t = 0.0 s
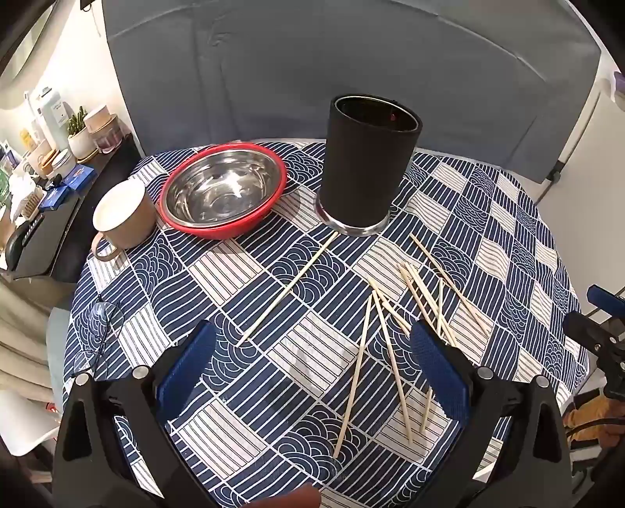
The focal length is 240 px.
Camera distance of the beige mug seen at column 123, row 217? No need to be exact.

I'd estimate 0.25 metres.

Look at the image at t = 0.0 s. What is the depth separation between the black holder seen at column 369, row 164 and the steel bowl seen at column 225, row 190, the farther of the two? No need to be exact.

The steel bowl seen at column 225, row 190 is farther by 0.10 metres.

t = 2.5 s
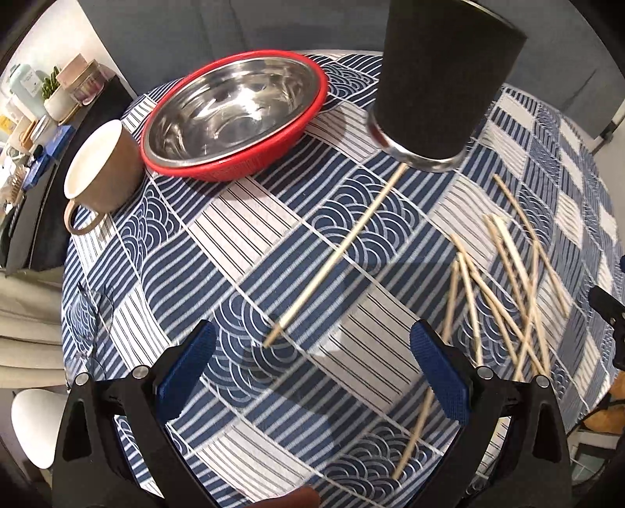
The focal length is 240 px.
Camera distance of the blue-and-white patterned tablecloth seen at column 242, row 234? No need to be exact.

Roughly 0.19 metres from the viewpoint.

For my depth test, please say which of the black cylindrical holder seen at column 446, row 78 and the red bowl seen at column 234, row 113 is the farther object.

The red bowl is farther.

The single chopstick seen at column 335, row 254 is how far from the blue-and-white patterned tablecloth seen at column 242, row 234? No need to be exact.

Best guess: 0.08 metres.

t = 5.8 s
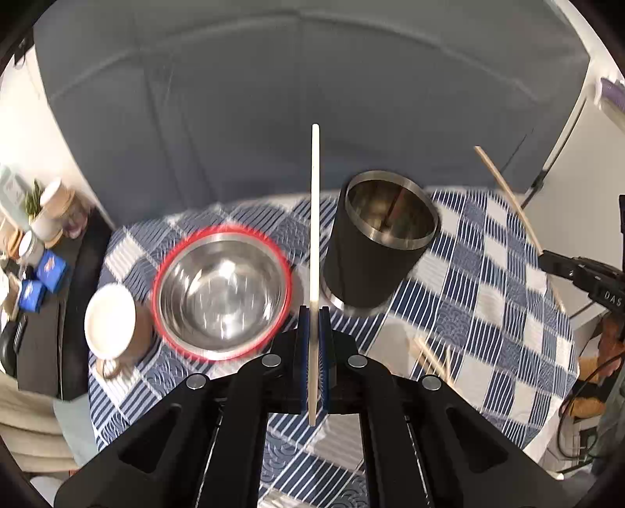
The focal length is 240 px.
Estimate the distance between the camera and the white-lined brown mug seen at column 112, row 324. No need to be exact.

The depth is 0.22 metres.

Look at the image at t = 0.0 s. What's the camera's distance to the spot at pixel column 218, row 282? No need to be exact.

Estimated at 0.28 metres.

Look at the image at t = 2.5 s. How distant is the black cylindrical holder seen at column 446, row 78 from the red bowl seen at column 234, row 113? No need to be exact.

Best guess: 0.20 metres.

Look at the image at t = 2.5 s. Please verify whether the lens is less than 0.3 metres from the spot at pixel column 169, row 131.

yep

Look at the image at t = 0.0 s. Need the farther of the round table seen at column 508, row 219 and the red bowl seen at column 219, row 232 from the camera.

The round table, it's more distant.

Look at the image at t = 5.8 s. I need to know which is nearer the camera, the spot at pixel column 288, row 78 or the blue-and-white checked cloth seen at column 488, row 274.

The spot at pixel column 288, row 78 sits closer.

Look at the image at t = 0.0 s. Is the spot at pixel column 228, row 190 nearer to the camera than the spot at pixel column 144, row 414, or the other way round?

The spot at pixel column 144, row 414 is the nearer one.

